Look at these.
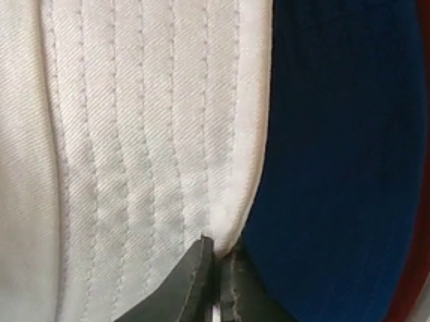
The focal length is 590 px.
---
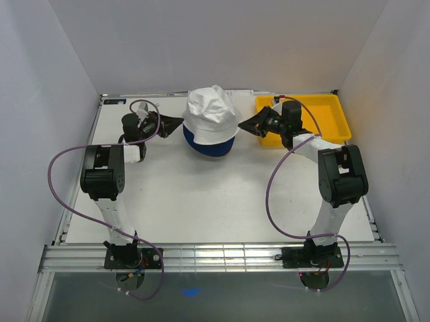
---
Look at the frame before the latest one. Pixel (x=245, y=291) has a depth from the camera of 106 millimetres.
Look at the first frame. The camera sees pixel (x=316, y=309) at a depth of 185 millimetres.
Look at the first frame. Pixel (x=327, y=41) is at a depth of 156 millimetres.
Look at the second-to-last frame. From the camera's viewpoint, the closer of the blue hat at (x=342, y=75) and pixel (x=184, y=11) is pixel (x=184, y=11).
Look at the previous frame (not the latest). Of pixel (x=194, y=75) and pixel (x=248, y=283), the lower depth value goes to pixel (x=248, y=283).
